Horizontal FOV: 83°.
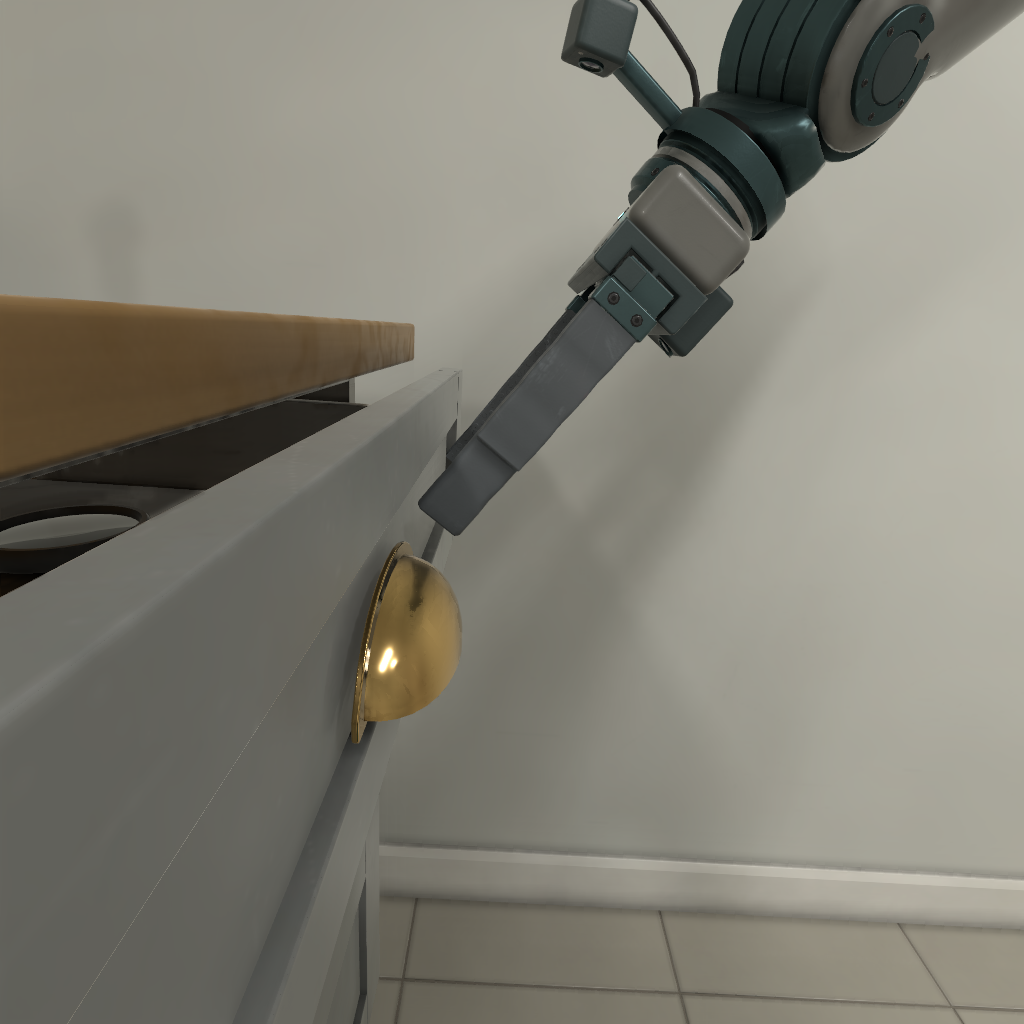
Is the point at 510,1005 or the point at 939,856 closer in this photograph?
the point at 510,1005

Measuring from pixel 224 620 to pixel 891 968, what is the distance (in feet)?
4.044

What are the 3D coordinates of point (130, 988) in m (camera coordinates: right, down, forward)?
(-0.054, 0.067, 0.080)

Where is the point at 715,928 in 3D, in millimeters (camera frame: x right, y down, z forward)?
(330, 676, 929)

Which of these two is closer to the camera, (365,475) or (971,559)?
(365,475)

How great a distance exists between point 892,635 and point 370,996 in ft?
2.640

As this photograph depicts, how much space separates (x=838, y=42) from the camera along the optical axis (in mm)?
227

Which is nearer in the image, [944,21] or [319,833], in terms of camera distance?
[319,833]

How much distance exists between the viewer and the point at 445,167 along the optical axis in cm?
63.6

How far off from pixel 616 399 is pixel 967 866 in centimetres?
97.7

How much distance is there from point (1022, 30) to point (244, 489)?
0.908m

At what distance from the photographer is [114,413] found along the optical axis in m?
0.119

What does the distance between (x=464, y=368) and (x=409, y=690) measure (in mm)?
573

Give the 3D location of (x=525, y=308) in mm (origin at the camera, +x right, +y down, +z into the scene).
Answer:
(16, -242, 680)

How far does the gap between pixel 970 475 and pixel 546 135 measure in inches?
26.55

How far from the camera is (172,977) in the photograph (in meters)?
0.091

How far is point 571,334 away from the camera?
0.235 meters

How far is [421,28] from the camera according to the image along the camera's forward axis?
1.959 ft

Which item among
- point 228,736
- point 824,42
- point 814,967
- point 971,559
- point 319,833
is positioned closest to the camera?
point 228,736

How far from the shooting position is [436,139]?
0.628 meters

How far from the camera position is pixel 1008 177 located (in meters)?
0.638

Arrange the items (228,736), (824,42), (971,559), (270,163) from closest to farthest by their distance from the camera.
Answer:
1. (228,736)
2. (824,42)
3. (270,163)
4. (971,559)

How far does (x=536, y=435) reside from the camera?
0.248 m
